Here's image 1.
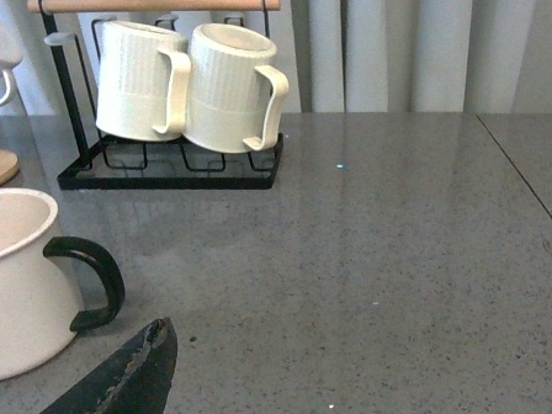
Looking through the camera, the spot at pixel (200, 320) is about 0.34 metres away.
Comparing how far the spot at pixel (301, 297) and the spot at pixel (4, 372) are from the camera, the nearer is the spot at pixel (4, 372).
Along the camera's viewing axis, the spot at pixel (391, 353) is 0.30 metres out.
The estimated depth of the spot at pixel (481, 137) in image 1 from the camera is 0.61 metres.
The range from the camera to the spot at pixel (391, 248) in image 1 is 0.40 metres.
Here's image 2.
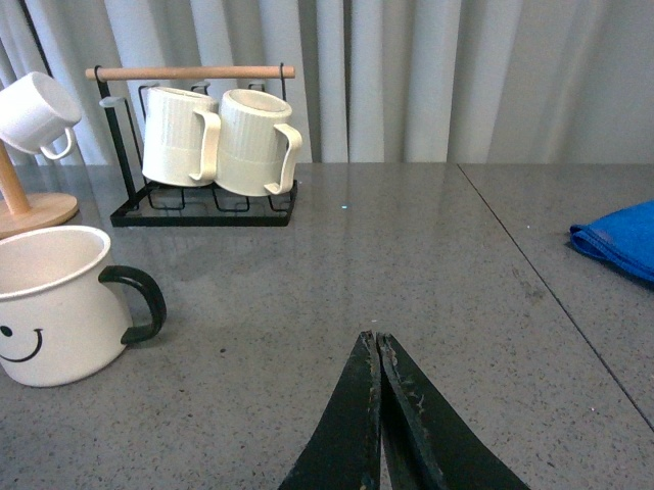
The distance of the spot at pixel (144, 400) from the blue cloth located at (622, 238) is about 0.45 metres.
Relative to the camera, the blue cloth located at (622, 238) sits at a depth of 0.40 metres.
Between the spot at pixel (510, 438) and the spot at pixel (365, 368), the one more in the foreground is the spot at pixel (365, 368).
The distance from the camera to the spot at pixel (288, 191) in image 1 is 0.50 metres.
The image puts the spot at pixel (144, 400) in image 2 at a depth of 0.28 metres.
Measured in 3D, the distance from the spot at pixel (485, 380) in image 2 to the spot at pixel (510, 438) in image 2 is 0.05 metres.
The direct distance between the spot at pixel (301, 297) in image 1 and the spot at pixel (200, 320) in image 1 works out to 0.07 metres.
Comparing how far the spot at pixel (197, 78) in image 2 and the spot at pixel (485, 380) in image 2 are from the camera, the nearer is the spot at pixel (485, 380) in image 2.
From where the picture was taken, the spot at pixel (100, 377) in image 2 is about 0.30 metres away.
